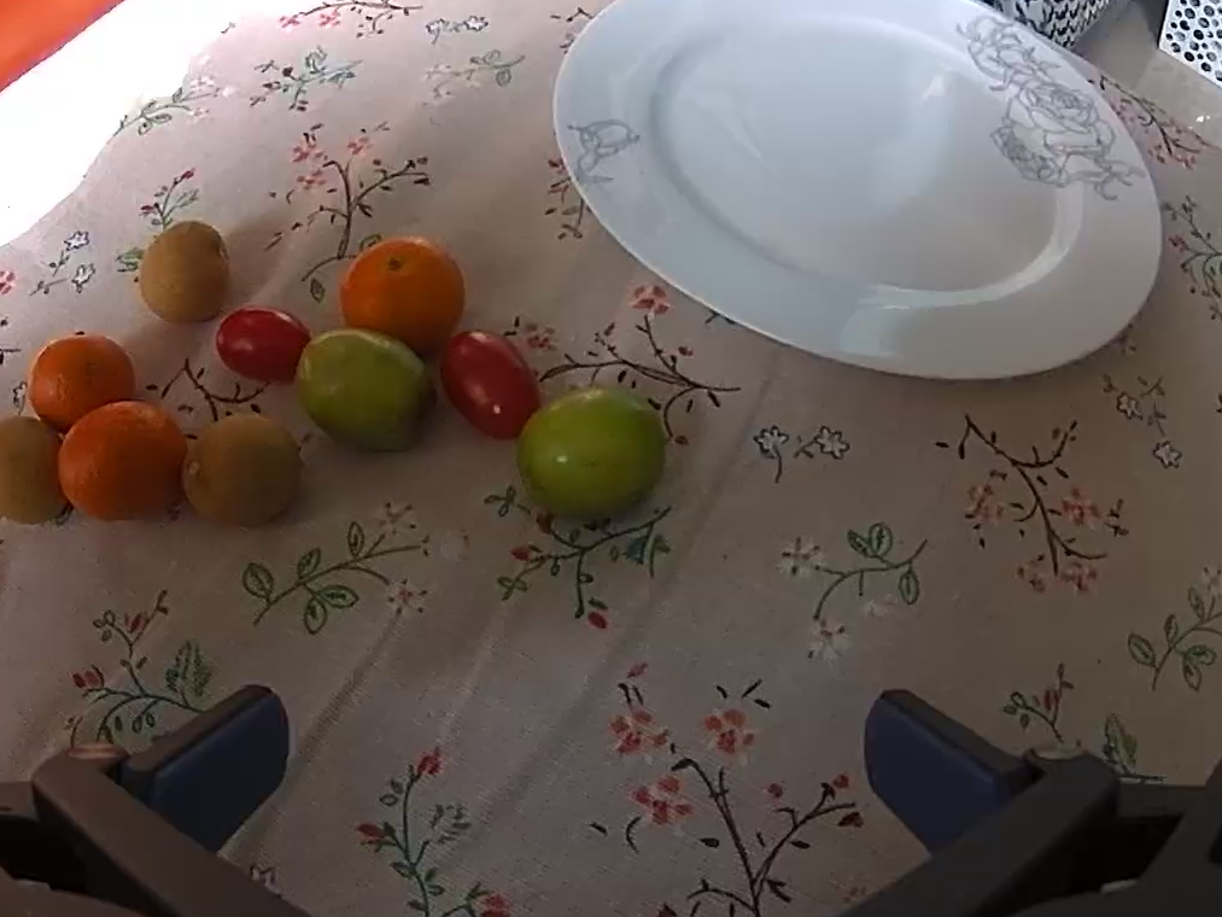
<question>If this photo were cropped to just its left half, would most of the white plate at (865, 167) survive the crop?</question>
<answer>no</answer>
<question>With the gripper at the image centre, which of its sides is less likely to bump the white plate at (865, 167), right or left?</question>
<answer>left</answer>
